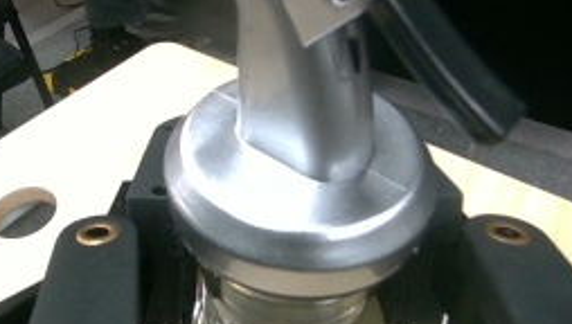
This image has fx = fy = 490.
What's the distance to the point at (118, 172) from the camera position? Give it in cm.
38.8 cm

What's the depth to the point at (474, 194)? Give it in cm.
40.2 cm

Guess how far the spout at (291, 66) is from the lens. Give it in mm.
62 mm

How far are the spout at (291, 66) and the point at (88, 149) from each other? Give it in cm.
38.1 cm

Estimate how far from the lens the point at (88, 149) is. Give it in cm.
40.3 cm

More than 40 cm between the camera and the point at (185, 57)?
yep

